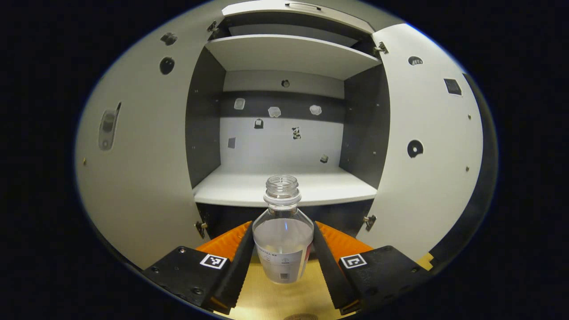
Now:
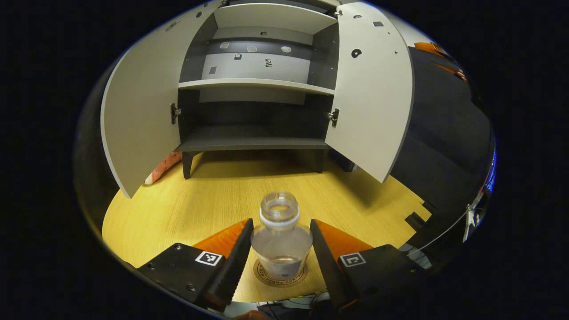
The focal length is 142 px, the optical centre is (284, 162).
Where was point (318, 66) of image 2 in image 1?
[356, 139]
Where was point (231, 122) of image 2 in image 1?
hidden
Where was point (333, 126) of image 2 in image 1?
[367, 230]
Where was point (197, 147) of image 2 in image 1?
hidden
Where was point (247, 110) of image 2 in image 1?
hidden
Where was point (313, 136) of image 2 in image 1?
[345, 231]
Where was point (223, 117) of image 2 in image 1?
hidden
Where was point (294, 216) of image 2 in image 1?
moved
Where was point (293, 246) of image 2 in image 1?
moved
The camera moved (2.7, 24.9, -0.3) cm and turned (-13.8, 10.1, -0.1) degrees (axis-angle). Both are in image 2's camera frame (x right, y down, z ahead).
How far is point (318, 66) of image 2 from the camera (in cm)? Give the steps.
Match in image 1: (356, 139)
Lens distortion: too large to triangulate
Depth ~ 43.6 cm
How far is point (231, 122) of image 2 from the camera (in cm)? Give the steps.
Match in image 1: hidden, so can't triangulate
Depth ~ 52.5 cm
